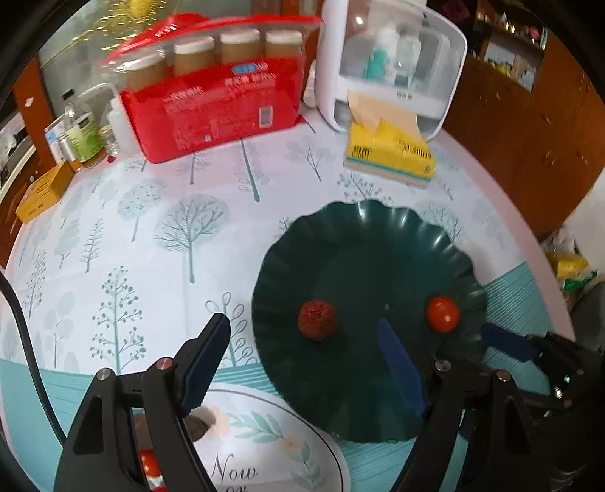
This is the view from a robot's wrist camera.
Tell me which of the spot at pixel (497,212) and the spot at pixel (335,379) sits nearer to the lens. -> the spot at pixel (335,379)
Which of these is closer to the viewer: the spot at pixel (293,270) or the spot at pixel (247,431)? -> the spot at pixel (247,431)
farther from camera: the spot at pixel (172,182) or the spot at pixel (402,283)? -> the spot at pixel (172,182)
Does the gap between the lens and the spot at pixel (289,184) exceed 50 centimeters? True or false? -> false
